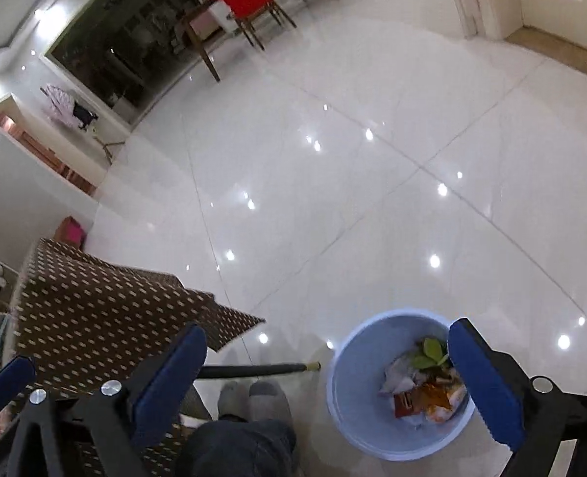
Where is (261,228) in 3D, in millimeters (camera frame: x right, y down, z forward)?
(-123, -38, 1154)

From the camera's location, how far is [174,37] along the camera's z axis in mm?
4012

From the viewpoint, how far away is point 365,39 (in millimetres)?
1490

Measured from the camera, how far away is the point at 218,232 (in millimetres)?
1303

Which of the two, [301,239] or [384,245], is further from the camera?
[301,239]

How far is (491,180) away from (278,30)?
105.37 inches

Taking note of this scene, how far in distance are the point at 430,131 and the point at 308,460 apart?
108.9cm

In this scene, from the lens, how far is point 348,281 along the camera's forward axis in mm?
838

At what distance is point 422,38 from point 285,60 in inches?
40.95

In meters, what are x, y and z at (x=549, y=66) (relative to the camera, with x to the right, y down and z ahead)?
(0.995, -0.705, 0.731)

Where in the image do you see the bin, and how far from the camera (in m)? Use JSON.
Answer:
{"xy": [355, 409], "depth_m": 0.468}

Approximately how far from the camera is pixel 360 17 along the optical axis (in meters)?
1.726

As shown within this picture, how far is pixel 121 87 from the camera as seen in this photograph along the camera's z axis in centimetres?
415.9

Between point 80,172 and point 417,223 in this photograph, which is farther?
point 80,172

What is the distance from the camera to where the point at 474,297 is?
2.021 feet

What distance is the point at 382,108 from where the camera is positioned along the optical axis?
3.630 ft

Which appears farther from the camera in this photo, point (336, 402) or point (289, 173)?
point (289, 173)

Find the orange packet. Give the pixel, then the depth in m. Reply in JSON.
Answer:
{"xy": [438, 399], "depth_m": 0.505}

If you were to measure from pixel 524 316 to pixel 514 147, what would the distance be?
0.518 metres
